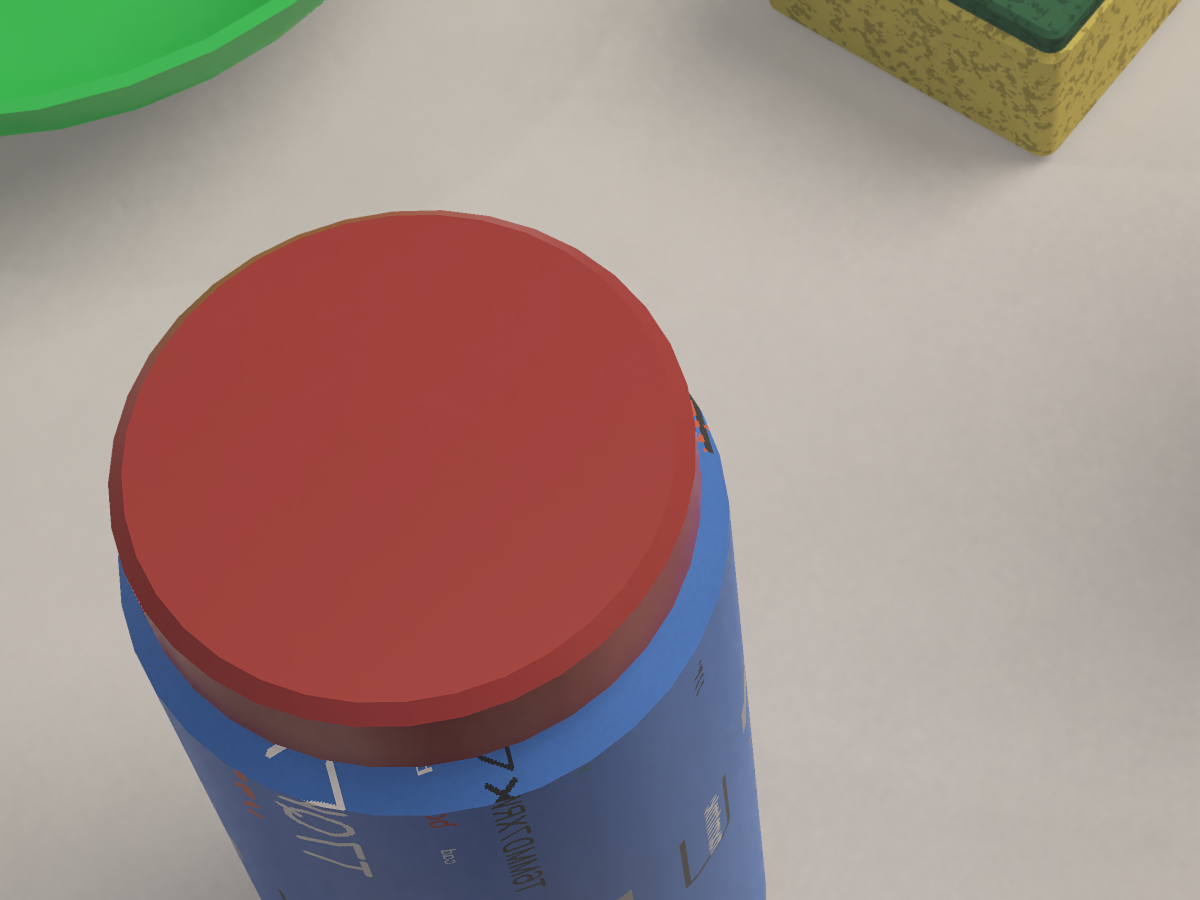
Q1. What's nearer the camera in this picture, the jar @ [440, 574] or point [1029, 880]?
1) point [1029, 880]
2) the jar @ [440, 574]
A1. 2

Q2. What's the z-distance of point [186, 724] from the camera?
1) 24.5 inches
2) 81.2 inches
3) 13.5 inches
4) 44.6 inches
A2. 3

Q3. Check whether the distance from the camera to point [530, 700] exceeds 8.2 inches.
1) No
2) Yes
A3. 2

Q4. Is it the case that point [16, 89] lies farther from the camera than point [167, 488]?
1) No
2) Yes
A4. 2

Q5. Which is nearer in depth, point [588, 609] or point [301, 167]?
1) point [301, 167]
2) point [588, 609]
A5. 2

